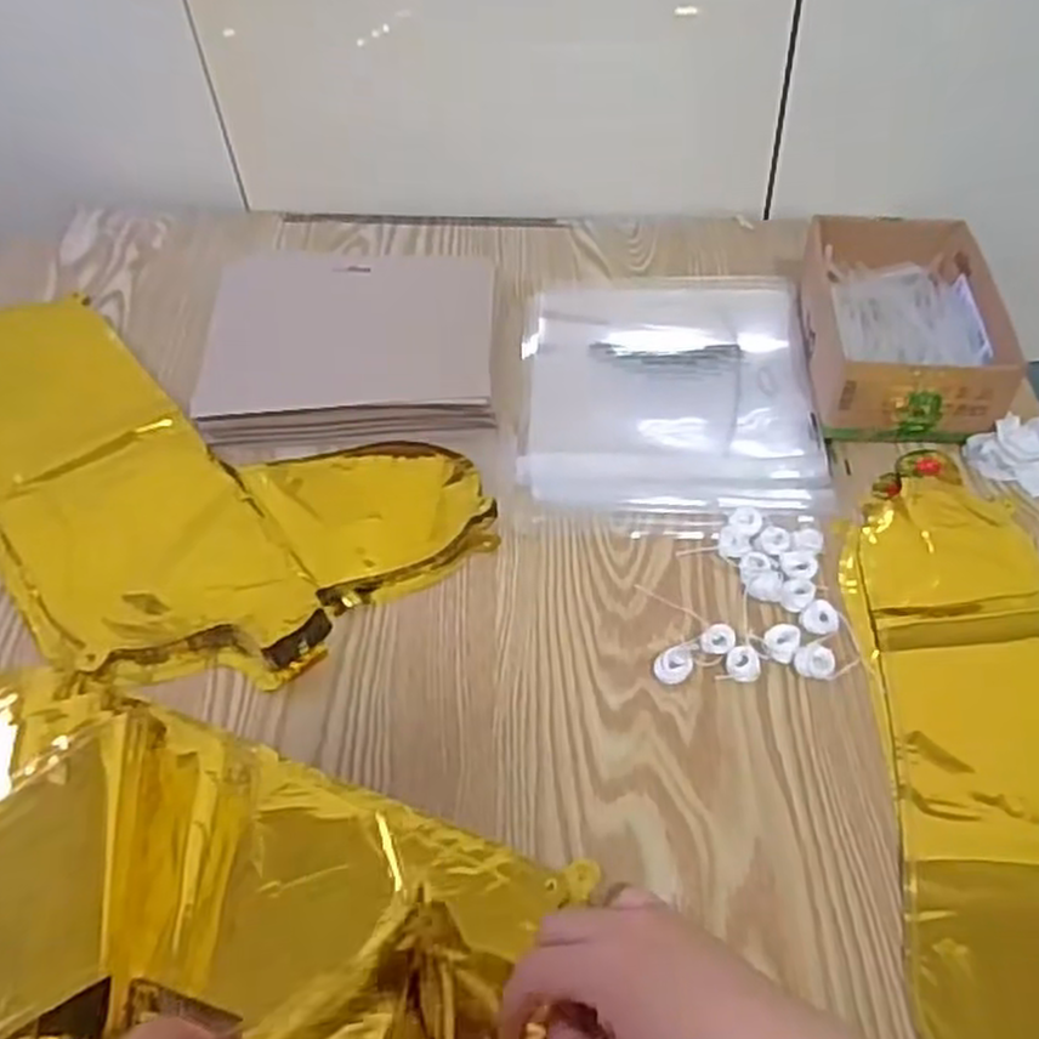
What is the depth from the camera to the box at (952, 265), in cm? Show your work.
Edges: (802, 328), (1013, 328)
Actual span parallel to the image plane ≈ 15.4 cm
Apparent span = 1013 − 802 = 211 px
Focal length ≈ 930 px
Depth = focal length × actual span / apparent span = 930 × 15.4 / 211 = 67.9 cm
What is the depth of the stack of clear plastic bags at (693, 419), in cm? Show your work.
Edges: (518, 464), (830, 464)
Actual span parallel to the image plane ≈ 23.2 cm
Apparent span = 830 − 518 = 312 px
Depth = focal length × actual span / apparent span = 930 × 23.2 / 312 = 69.2 cm
